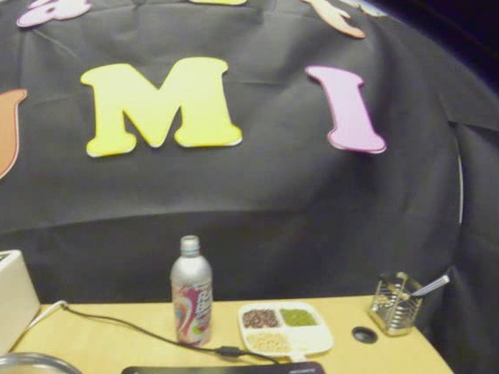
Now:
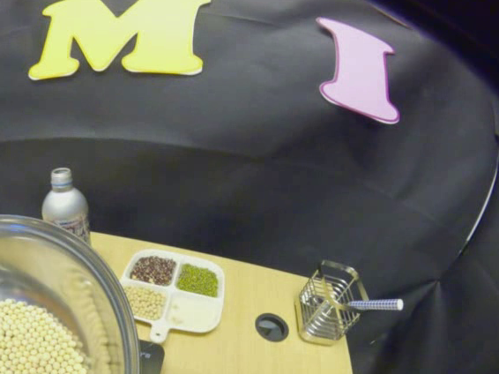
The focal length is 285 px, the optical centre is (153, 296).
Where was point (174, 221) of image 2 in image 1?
[245, 279]
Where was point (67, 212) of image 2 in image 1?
[199, 276]
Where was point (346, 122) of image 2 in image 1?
[353, 161]
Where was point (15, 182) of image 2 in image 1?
[91, 265]
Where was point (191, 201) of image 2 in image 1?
[258, 258]
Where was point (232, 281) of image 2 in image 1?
[321, 312]
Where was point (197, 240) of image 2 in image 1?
[273, 290]
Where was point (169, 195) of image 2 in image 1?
[239, 256]
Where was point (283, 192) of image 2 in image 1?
[325, 233]
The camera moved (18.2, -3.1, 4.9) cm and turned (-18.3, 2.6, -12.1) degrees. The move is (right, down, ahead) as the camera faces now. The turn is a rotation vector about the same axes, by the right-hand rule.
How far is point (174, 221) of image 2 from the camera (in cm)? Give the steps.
In image 1: (245, 279)
Lens distortion: too large to triangulate
Depth by eye ≈ 59.7 cm
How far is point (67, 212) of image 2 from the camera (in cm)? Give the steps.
In image 1: (199, 276)
Lens distortion: too large to triangulate
Depth by eye ≈ 34.0 cm
